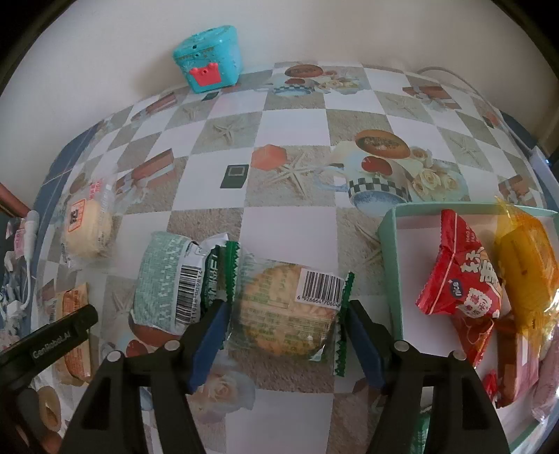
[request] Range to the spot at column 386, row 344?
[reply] Its depth is about 0.072 m.
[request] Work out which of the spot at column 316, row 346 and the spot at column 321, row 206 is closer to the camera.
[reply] Pretty sure it's the spot at column 316, row 346.
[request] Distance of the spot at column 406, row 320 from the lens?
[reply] It's roughly 0.112 m from the lens.
